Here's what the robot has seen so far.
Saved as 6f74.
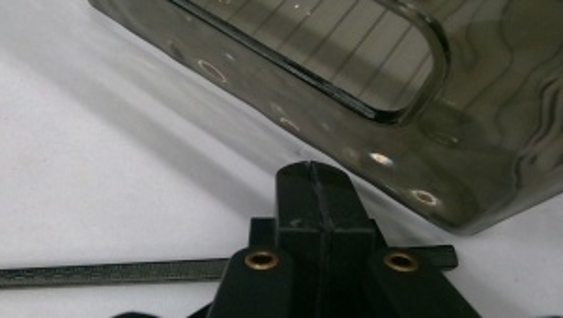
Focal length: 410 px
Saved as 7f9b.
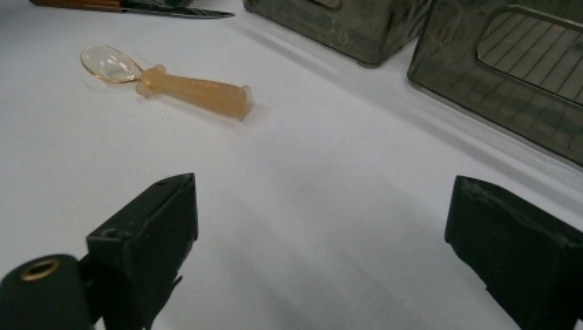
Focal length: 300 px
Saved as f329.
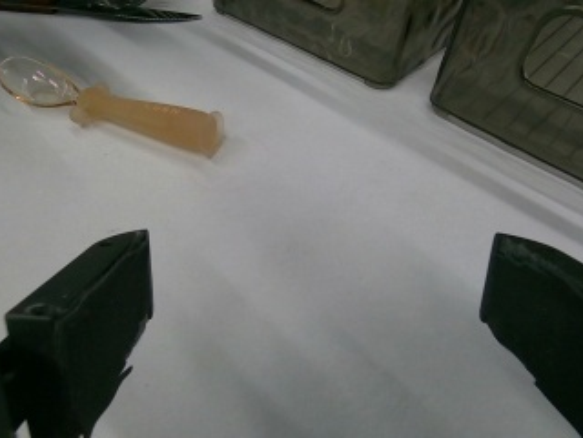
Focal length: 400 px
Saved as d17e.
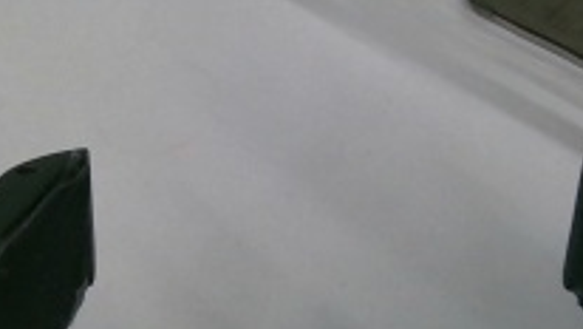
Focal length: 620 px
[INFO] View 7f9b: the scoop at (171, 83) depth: 197 millimeters
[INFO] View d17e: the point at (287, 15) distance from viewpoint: 211 millimeters
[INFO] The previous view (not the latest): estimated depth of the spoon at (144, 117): 188 millimeters
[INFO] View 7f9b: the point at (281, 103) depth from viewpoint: 196 millimeters
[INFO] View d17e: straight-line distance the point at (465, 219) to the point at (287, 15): 95 millimeters
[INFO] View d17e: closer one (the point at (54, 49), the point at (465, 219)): The point at (465, 219)
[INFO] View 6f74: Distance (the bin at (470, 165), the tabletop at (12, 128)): 128 millimeters
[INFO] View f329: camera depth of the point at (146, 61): 238 millimeters
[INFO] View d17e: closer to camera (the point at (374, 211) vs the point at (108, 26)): The point at (374, 211)
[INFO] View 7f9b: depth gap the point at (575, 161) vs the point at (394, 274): 31 millimeters
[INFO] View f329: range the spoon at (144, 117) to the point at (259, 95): 62 millimeters
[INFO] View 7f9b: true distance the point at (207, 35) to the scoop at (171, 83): 80 millimeters
